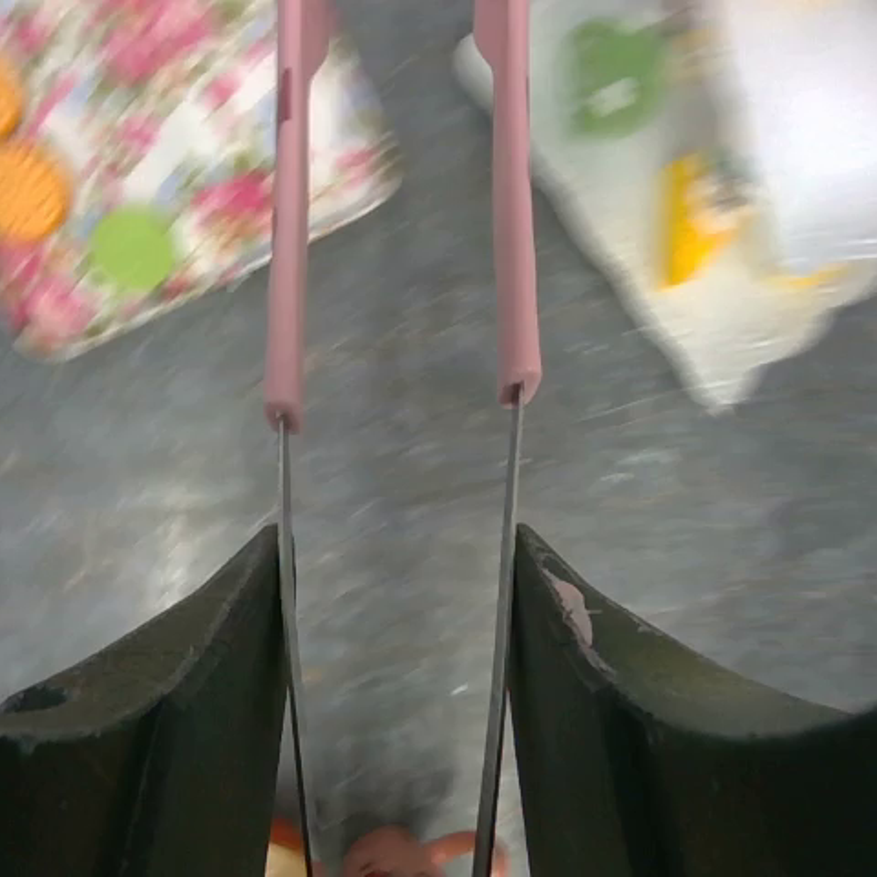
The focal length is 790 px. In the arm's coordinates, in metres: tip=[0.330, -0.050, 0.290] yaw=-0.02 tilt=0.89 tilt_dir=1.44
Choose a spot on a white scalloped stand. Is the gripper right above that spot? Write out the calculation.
White scalloped stand: at (832, 68)
Where the gripper would land: (335, 478)
Offset right in the image: about 0.202 m
Offset up in the image: about 0.173 m
Image right, in the arm's axes = (cos(yaw), sin(yaw)) = (cos(-0.02), sin(-0.02)) = (1.000, -0.020)
Image up, in the arm's axes = (-sin(yaw), cos(yaw)) = (0.020, 1.000)
Move = offset right * image right + offset up * image up = 0.202 * (1.000, -0.020) + 0.173 * (0.020, 1.000) = (0.205, 0.169) m
Target = tip + move = (0.330, -0.050) + (0.205, 0.169) = (0.535, 0.119) m
Length of the move = sqrt(0.205^2 + 0.169^2) = 0.266 m
Lined up (within 0.02 m)? 0.266 >= 0.02, so no
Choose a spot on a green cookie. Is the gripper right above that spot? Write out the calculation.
Green cookie: at (618, 53)
Where the gripper would land: (335, 478)
Offset right in the image: about 0.142 m
Offset up in the image: about 0.215 m
Image right, in the arm's axes = (cos(yaw), sin(yaw)) = (cos(-0.02), sin(-0.02)) = (1.000, -0.020)
Image up, in the arm's axes = (-sin(yaw), cos(yaw)) = (0.020, 1.000)
Move = offset right * image right + offset up * image up = 0.142 * (1.000, -0.020) + 0.215 * (0.020, 1.000) = (0.146, 0.212) m
Target = tip + move = (0.330, -0.050) + (0.146, 0.212) = (0.476, 0.162) m
Length of the move = sqrt(0.146^2 + 0.212^2) = 0.257 m
Lined up (within 0.02 m)? 0.257 >= 0.02, so no
